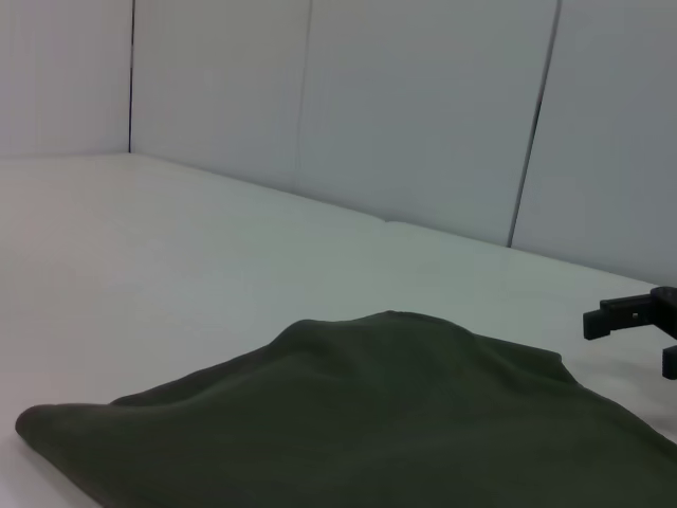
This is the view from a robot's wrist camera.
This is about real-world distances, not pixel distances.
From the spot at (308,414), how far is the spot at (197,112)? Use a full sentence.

A string stretched from the spot at (308,414) to the spot at (197,112) would measure 34.7 in.

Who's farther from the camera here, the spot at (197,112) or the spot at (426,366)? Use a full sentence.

Ranking the spot at (197,112) and the spot at (426,366) by depth, the farther comes out as the spot at (197,112).

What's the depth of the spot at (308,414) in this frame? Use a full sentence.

The camera is separated from the spot at (308,414) by 15.5 in.

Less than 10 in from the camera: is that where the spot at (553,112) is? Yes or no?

no

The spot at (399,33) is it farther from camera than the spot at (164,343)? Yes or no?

yes

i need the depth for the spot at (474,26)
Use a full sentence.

Measured from the camera, the spot at (474,26) is 34.0 in away.

